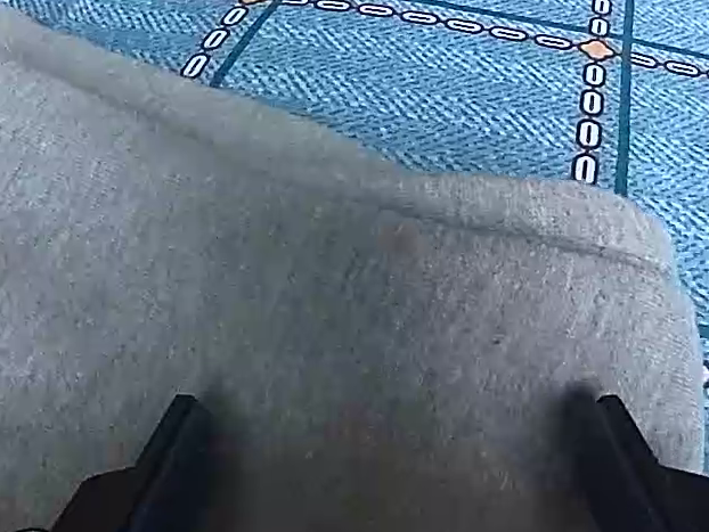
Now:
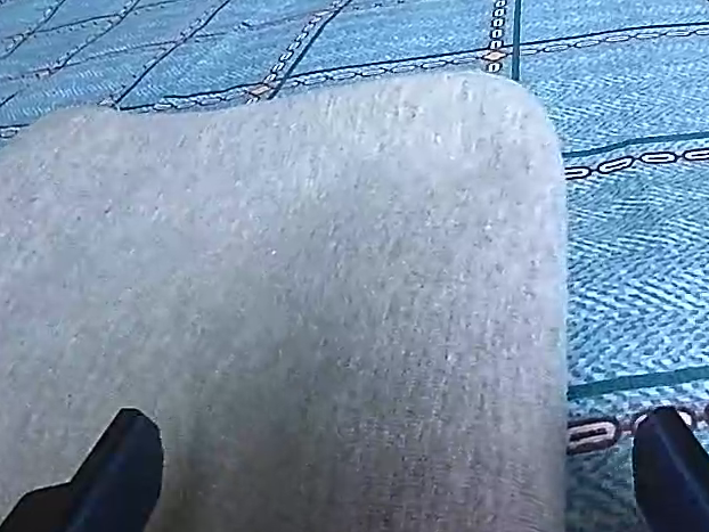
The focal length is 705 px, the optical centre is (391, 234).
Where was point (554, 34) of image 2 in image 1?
[678, 38]
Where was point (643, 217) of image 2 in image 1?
out of view
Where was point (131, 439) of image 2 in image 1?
on the gripper
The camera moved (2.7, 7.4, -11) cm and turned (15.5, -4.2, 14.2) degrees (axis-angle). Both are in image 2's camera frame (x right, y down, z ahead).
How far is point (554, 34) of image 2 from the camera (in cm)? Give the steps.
Same point in image 1: (678, 38)
Lens distortion: too large to triangulate
Estimated depth ≈ 36.7 cm
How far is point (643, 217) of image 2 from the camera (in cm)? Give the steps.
Same point in image 1: out of view, so can't triangulate
Estimated depth ≈ 20.6 cm
